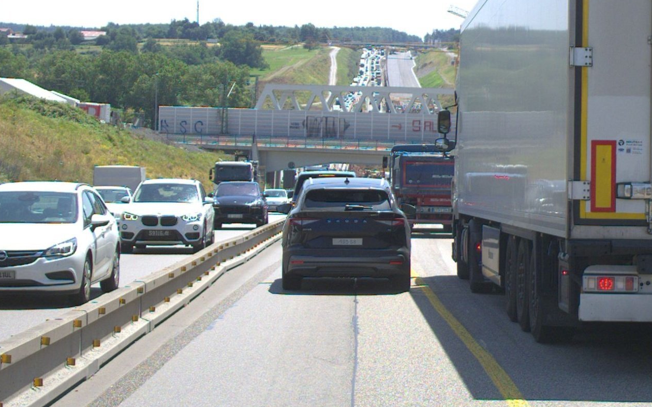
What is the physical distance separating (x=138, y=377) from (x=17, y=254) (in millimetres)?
8449

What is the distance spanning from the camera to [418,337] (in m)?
17.4

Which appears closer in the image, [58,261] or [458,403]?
[458,403]

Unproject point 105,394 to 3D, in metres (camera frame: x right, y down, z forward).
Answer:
(-1.56, 1.34, 12.56)

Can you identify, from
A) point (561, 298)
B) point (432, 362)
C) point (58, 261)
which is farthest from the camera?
point (58, 261)

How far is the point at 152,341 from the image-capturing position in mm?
16729

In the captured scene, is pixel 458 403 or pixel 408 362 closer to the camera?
pixel 458 403

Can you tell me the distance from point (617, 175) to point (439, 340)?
13.7ft

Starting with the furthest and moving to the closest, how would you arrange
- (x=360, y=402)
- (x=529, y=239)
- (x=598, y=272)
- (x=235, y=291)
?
(x=235, y=291)
(x=529, y=239)
(x=598, y=272)
(x=360, y=402)

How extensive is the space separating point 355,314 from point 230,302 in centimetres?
238

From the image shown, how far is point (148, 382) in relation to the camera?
13.3 metres

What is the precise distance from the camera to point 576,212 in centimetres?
1437

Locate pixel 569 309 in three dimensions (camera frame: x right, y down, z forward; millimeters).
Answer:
(2207, 956, 16022)

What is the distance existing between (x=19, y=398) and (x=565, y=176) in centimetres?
588

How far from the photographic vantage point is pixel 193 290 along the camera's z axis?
836 inches

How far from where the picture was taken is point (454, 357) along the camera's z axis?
15462 mm

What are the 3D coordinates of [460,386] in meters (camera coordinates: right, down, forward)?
(1.01, 1.36, 13.24)

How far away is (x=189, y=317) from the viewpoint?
19578mm

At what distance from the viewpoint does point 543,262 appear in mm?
18033

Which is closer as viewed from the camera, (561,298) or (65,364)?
(65,364)

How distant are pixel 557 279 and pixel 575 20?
8.77 feet

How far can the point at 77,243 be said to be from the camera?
21.8 meters

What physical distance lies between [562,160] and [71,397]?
5.39 m
